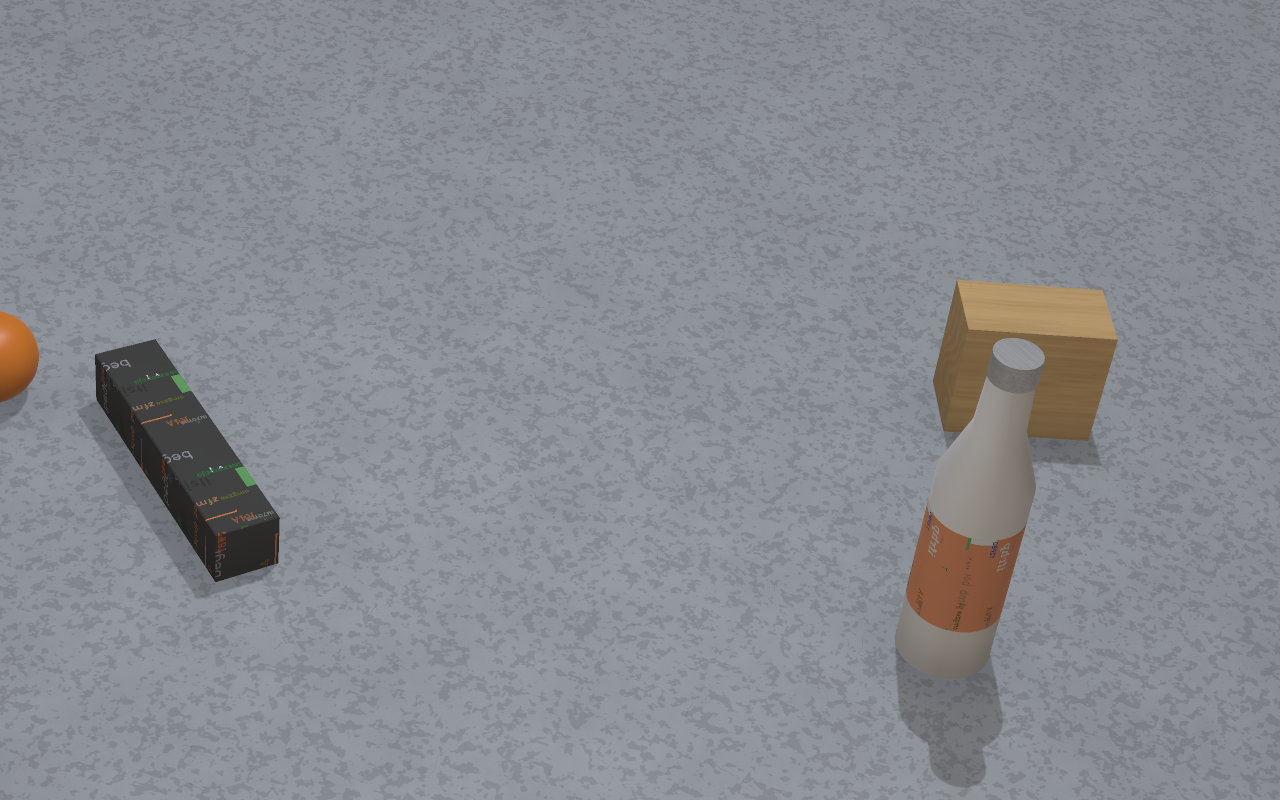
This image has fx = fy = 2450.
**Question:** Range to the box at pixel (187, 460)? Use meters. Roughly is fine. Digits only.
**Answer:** 1.5

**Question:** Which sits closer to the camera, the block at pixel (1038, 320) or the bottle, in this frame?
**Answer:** bottle

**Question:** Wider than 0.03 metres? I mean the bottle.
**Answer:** yes

